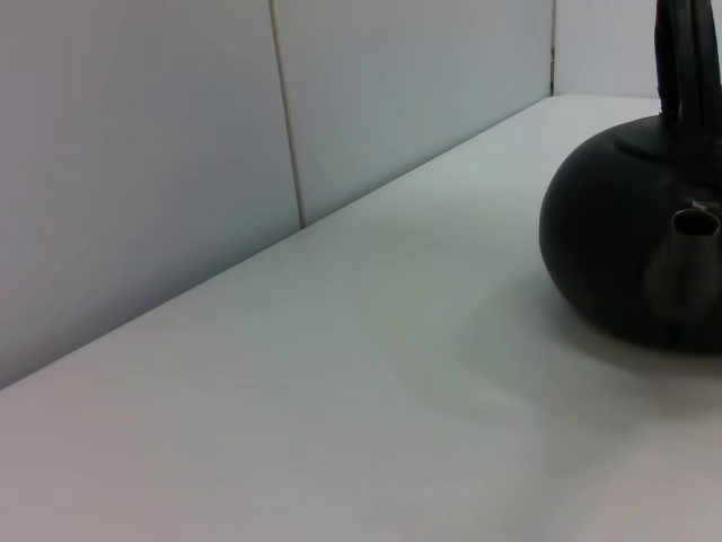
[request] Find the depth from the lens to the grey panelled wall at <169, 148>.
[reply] 39.3 cm.
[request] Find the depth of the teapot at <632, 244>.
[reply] 28.0 cm.
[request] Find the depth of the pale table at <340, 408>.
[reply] 30.0 cm.
